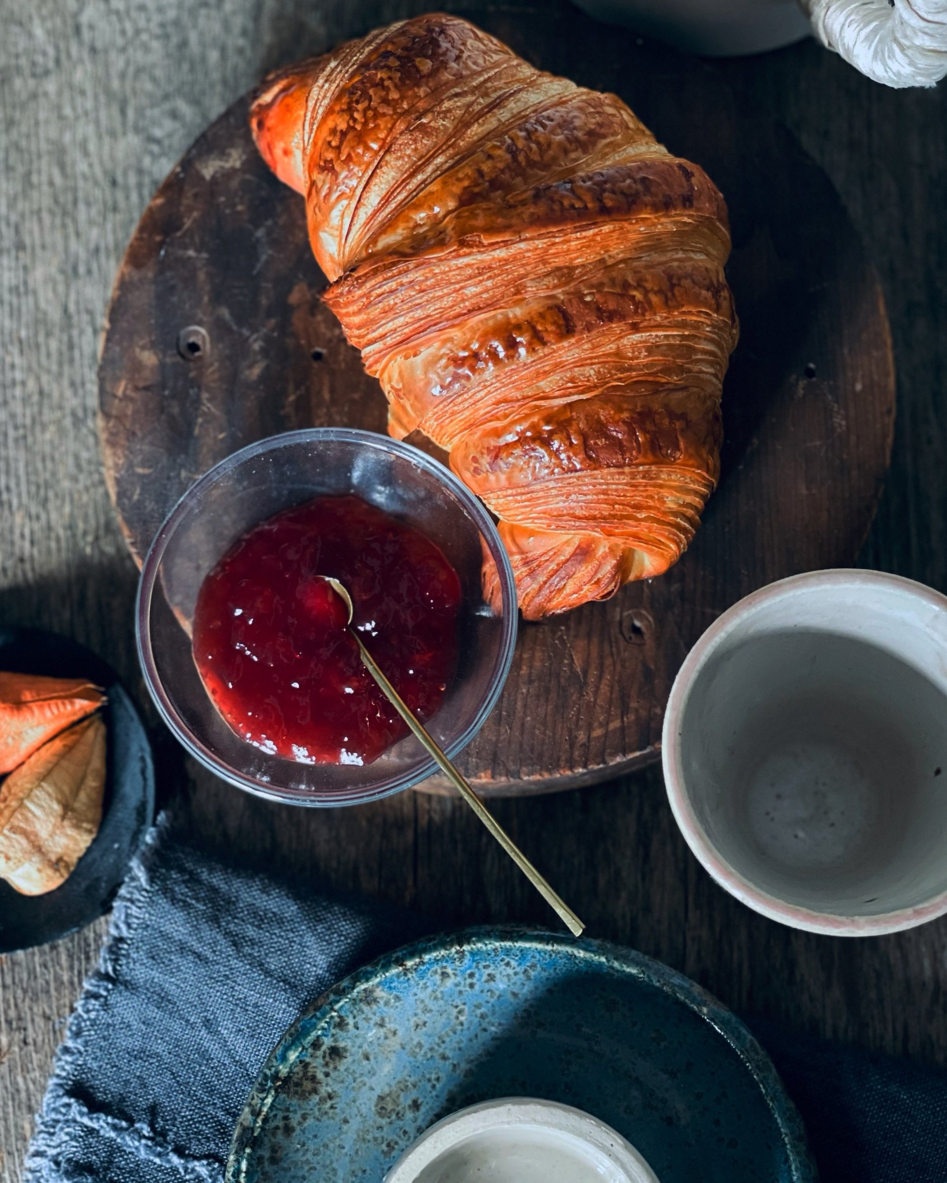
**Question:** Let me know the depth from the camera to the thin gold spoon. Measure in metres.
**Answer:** ~0.367 meters

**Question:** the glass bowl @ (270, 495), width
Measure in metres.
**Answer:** ~0.092 meters

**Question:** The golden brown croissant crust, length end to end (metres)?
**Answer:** ~0.139 meters

